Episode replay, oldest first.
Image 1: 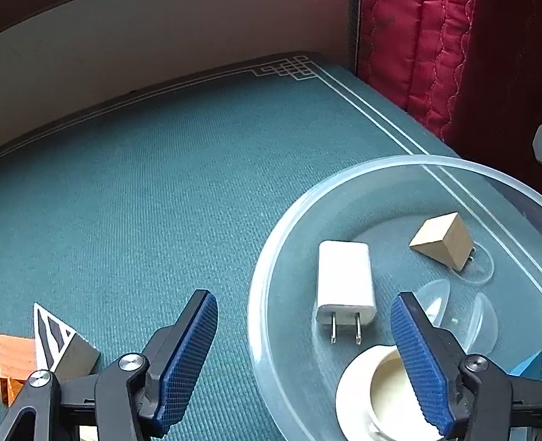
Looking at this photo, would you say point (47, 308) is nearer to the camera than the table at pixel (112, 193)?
yes
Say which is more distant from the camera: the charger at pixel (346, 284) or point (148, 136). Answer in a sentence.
I'd go with point (148, 136).
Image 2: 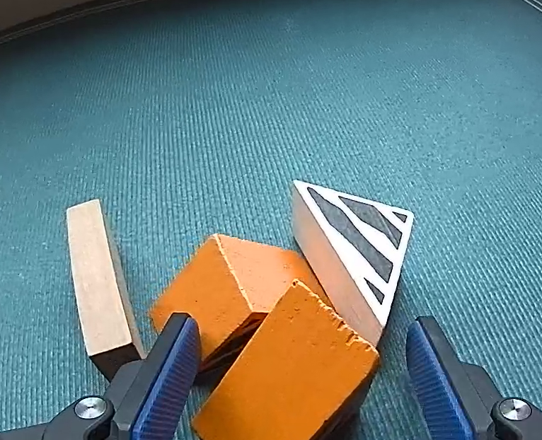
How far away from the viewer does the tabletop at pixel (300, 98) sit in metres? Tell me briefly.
About 0.224 metres from the camera.
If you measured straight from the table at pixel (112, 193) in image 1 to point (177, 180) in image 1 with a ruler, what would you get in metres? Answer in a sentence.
They're about 0.060 metres apart.
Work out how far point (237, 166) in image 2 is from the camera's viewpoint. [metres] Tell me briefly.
Estimated at 0.193 metres.
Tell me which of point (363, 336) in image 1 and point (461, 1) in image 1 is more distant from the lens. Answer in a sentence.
Point (461, 1) in image 1 is deeper.
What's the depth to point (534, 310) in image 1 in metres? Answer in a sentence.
It's roughly 0.161 metres from the lens.
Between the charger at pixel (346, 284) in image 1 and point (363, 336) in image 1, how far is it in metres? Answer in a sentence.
That's roughly 0.032 metres.
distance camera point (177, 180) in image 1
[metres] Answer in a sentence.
It's about 0.268 metres away.
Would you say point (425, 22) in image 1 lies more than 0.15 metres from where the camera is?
yes
